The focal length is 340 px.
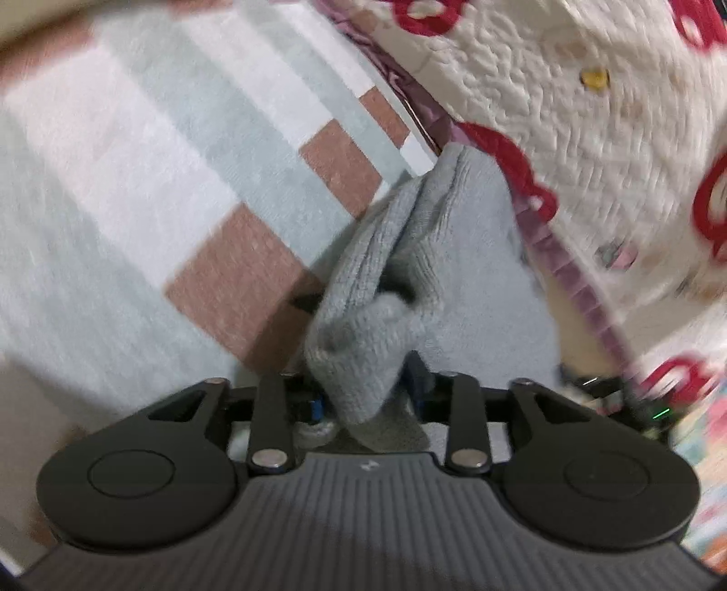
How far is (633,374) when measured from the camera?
544 mm

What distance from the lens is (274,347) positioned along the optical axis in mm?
157

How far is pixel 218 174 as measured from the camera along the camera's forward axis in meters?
0.158

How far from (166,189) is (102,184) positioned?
3.2 cm

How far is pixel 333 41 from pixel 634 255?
1.771 feet

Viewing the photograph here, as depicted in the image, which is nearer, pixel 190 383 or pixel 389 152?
pixel 190 383

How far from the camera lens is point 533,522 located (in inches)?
1.61

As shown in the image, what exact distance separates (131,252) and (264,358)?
0.077 meters

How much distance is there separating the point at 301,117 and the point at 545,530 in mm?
255

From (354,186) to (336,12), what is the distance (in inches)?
10.71

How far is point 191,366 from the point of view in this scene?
12.2 centimetres

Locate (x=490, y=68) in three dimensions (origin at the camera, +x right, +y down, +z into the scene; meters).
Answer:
(0.150, -0.255, 0.334)

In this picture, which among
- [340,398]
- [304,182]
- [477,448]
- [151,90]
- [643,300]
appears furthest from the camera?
[643,300]

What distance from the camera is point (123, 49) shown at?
0.386 ft

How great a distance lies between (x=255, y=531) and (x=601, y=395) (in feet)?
1.013

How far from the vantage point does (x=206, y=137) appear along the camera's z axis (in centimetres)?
15.6

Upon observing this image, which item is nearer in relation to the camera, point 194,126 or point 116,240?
point 116,240

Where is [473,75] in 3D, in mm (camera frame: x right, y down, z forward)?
(131, -250, 346)

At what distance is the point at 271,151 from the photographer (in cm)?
19.2

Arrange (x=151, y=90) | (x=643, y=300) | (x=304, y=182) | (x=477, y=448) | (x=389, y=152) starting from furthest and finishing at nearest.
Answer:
(x=643, y=300), (x=389, y=152), (x=304, y=182), (x=151, y=90), (x=477, y=448)

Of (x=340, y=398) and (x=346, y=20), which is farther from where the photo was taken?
(x=346, y=20)

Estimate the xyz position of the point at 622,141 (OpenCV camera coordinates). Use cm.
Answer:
(34.5, -18.5, 33.0)

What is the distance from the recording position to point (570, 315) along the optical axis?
0.540 meters
